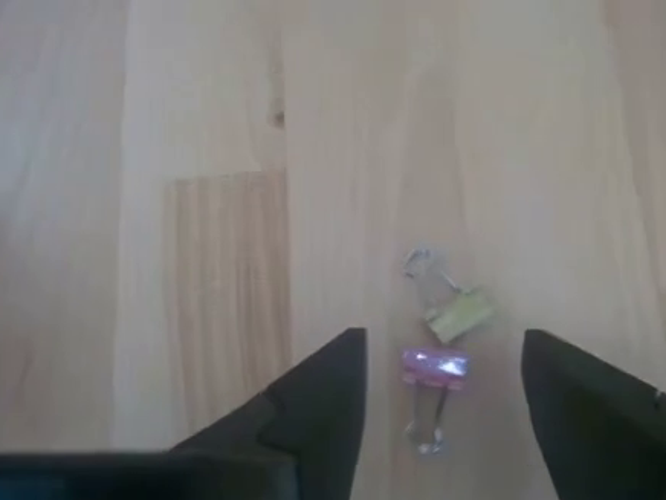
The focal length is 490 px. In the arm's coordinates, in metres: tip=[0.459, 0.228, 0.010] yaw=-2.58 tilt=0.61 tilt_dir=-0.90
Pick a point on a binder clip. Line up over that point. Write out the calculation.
Binder clip: pixel (434, 367)
Going straight down, the gripper lands at: (454, 360)
Gap right in the image ≈ -0.005 m
Gap up in the image ≈ -0.002 m
Image right, in the arm's axes = (cos(yaw), sin(yaw)) = (cos(-2.58), sin(-2.58)) = (-0.846, -0.533)
Image up, in the arm's axes = (-sin(yaw), cos(yaw)) = (0.533, -0.846)
Move = gap right * image right + gap up * image up = -0.005 * (-0.846, -0.533) + (-0.002) * (0.533, -0.846) = (0.003, 0.004) m
Goal = tip + move = (0.459, 0.228) + (0.003, 0.004) = (0.462, 0.232) m
Length of the move = sqrt(0.003^2 + 0.004^2) = 0.005 m
Lined up to begin with (within 0.02 m)? 0.005 < 0.02, so yes
